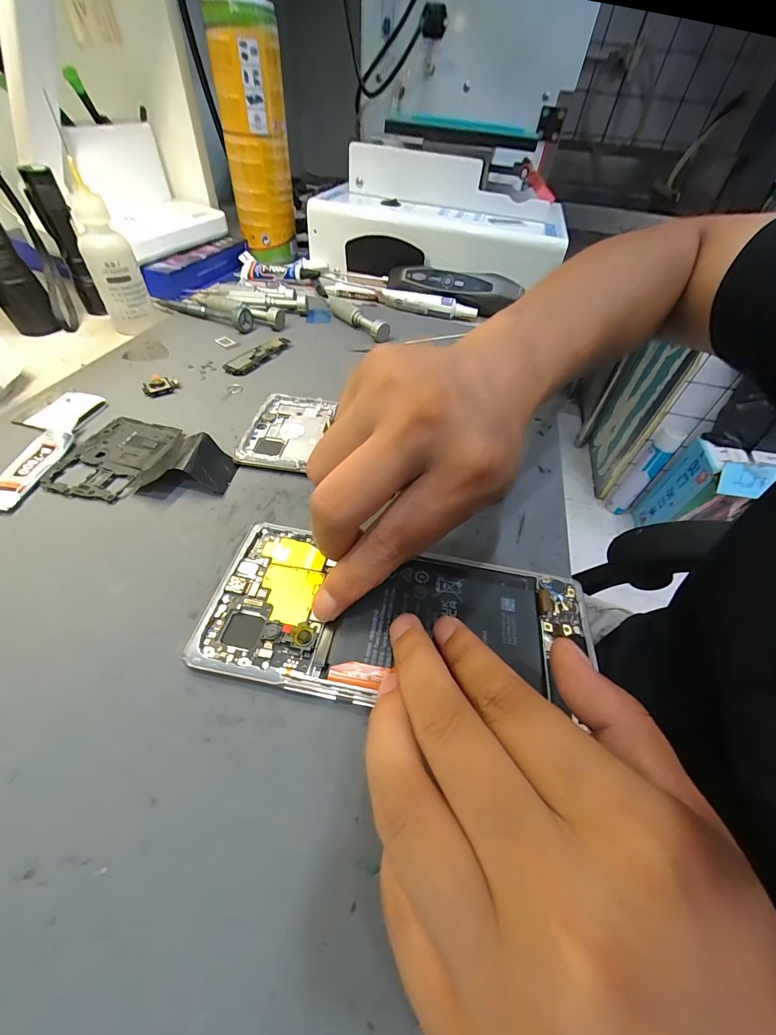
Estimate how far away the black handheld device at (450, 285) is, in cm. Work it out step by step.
Opposite edges: (395, 268), (514, 302)
True size parallel to the image plane ≈ 13.2 cm
Size in the image = √((514 - 395)² + (302 - 268)²) = 124 px
Focal length ≈ 370 px
Distance from the camera = focal length · true size / size in the image = 370 · 13.2 / 124 = 39.4 cm
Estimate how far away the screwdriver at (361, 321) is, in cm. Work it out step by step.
Opposite edges: (326, 301), (389, 338)
True size parallel to the image plane ≈ 6.9 cm
Size in the image = √((389 - 326)² + (338 - 301)²) = 73 px
Distance from the camera = focal length · true size / size in the image = 370 · 6.9 / 73 = 35.0 cm
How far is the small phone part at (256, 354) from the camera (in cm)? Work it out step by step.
Opposite edges: (227, 374), (286, 337)
True size parallel to the image plane ≈ 5.6 cm
Size in the image = √((286 - 227)² + (374 - 337)²) = 70 px
Distance from the camera = focal length · true size / size in the image = 370 · 5.6 / 70 = 29.6 cm
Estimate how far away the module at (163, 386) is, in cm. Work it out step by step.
Opposite edges: (142, 390), (177, 380)
True size parallel to the image plane ≈ 2.6 cm
Size in the image = √((177 - 142)² + (390 - 380)²) = 36 px
Distance from the camera = focal length · true size / size in the image = 370 · 2.6 / 36 = 26.7 cm
